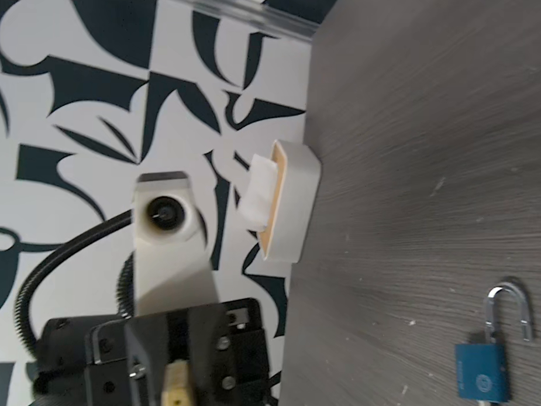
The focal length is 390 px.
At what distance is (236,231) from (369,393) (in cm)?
45.5

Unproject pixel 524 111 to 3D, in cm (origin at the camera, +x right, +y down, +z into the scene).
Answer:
(17.2, -5.8, 24.7)

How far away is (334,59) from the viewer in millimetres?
645

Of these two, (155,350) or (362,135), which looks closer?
(155,350)

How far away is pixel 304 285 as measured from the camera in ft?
2.12

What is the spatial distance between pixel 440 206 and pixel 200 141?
1.824 ft

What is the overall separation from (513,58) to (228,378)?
0.28 m

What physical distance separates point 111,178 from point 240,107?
26.6 cm

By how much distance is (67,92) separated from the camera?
74.6cm

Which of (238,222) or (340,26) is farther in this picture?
(238,222)

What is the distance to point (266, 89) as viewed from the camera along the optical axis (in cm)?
83.4

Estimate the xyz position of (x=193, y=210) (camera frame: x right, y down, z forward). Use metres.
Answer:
(-0.042, 0.005, 0.235)

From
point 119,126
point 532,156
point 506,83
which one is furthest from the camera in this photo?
point 119,126

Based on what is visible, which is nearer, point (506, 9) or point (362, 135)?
point (506, 9)

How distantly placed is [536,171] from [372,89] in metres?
0.29

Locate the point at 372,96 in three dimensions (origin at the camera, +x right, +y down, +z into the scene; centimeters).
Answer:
(12.9, -12.4, 48.9)

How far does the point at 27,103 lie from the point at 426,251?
688 mm

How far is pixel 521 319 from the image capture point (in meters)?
0.22

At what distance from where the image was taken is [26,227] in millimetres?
710

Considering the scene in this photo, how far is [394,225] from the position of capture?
0.39 meters

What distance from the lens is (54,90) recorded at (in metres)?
0.74

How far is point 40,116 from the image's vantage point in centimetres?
73.2

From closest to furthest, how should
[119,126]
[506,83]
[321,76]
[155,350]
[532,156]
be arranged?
1. [155,350]
2. [532,156]
3. [506,83]
4. [321,76]
5. [119,126]
